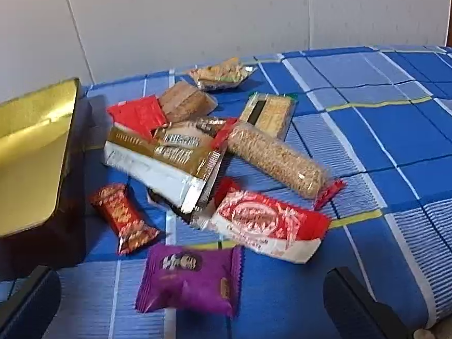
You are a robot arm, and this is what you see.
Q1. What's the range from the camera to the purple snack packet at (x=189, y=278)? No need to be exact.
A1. 18 centimetres

